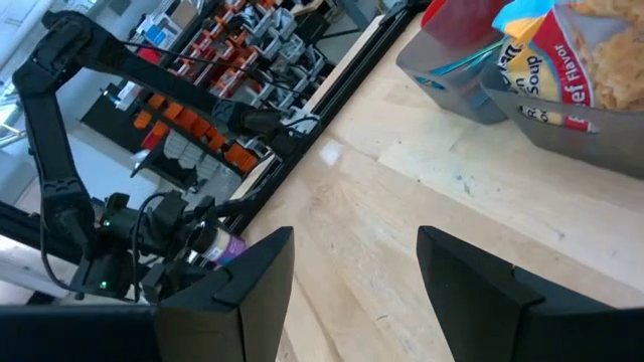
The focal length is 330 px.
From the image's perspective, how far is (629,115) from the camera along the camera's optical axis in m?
0.17

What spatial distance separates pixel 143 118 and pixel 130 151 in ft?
8.09

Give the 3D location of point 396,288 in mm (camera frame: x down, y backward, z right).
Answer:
(100, -311, 70)

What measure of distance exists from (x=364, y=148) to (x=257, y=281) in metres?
0.44

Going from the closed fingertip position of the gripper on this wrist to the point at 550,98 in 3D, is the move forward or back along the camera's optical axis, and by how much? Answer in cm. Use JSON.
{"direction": "forward", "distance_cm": 10.4}

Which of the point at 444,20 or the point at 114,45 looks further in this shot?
the point at 114,45

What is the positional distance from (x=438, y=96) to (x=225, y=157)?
2.55 metres

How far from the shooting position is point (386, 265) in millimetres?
335

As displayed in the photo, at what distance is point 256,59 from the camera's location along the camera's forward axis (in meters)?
2.14

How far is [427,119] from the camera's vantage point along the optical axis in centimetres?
42.6

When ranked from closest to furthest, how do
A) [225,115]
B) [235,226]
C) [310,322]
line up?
[310,322], [225,115], [235,226]

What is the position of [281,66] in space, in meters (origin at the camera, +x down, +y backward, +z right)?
(-0.810, -2.247, -0.296)

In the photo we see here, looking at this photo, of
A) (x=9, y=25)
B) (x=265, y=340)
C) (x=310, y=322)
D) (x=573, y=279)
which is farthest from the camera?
(x=9, y=25)

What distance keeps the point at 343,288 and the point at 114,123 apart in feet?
16.39

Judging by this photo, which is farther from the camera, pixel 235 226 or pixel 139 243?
pixel 235 226

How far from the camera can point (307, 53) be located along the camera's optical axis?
7.321 ft

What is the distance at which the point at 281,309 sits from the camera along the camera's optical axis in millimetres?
87

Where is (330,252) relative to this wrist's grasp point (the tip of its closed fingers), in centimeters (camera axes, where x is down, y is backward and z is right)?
(6.9, -30.5, -0.2)

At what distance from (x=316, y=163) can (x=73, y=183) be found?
364mm

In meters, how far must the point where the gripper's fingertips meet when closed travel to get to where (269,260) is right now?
0.04

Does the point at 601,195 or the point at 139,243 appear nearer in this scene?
the point at 601,195

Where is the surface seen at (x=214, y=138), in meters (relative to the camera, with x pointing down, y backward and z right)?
(-0.376, -2.678, -0.901)

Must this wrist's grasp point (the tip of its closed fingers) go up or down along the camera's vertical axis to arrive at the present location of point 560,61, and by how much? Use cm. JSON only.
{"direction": "up", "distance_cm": 9.4}

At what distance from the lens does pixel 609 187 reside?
23.0 cm

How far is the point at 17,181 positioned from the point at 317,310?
6.06 metres

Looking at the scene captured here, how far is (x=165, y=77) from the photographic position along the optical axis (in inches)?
20.39

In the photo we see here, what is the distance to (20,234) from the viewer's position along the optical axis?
0.50 metres
